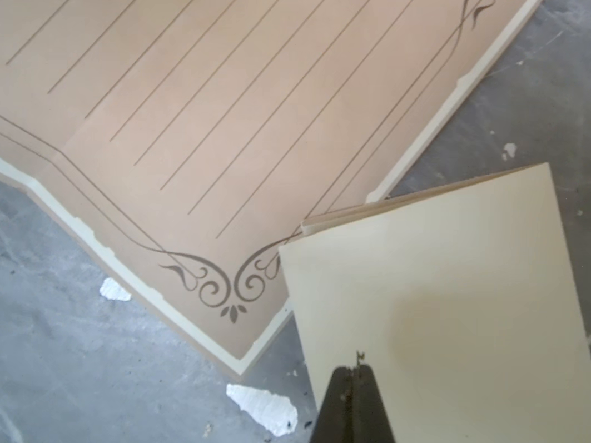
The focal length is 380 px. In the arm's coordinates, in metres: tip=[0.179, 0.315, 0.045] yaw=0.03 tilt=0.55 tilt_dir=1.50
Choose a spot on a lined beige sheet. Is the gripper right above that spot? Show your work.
Lined beige sheet: at (187, 31)
Where the gripper would land: (340, 336)
Error right in the image ≈ -0.056 m
Error up in the image ≈ 0.101 m
Image right, in the arm's axes = (cos(yaw), sin(yaw)) = (cos(0.03), sin(0.03)) = (1.000, 0.030)
Image up, in the arm's axes = (-sin(yaw), cos(yaw)) = (-0.030, 1.000)
Move = error right · image right + error up · image up = -0.056 · (1.000, 0.030) + 0.101 · (-0.030, 1.000) = (-0.059, 0.099) m
New position = tip + move = (0.179, 0.315) + (-0.059, 0.099) = (0.120, 0.414) m
Distance to move = √((-0.059)² + 0.099²) = 0.115 m
Lined up (within 0.02 m)? 0.115 ≥ 0.02, so no
